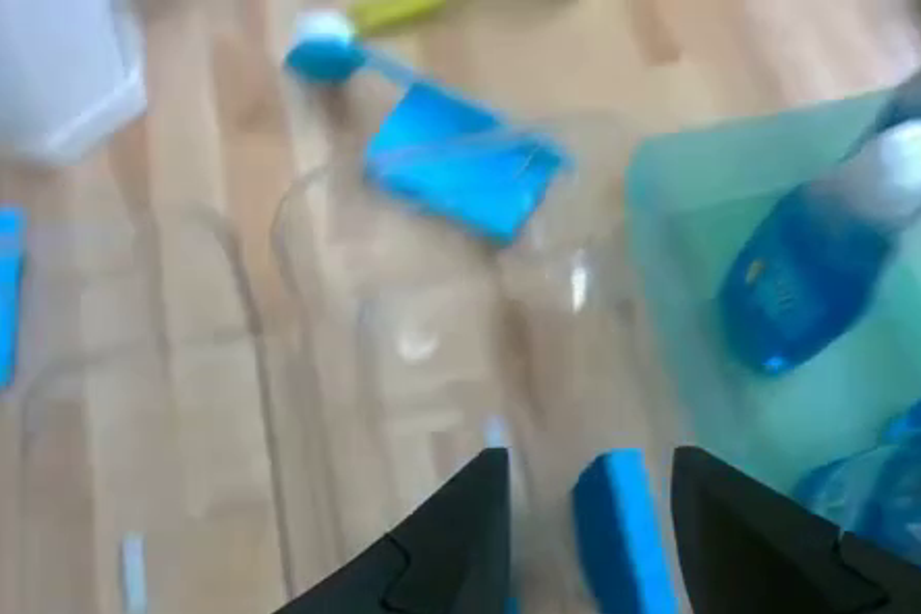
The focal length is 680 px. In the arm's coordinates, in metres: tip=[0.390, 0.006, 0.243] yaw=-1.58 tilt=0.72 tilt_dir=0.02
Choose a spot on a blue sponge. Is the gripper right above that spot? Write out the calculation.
Blue sponge: at (621, 556)
Going straight down, the gripper lands at: (576, 577)
Error right in the picture ≈ 0.016 m
Error up in the picture ≈ 0.003 m
Picture right, in the arm's axes = (cos(yaw), sin(yaw)) = (cos(-1.58), sin(-1.58)) = (-0.009, -1.000)
Picture up, in the arm's axes = (-sin(yaw), cos(yaw)) = (1.000, -0.009)
Move = error right · picture right + error up · picture up = 0.016 · (-0.009, -1.000) + 0.003 · (1.000, -0.009) = (0.003, -0.016) m
Target = tip + move = (0.390, 0.006) + (0.003, -0.016) = (0.393, -0.010) m
Distance to move = √(0.003² + (-0.016)²) = 0.016 m
Lined up (within 0.02 m)? 0.016 < 0.02, so yes
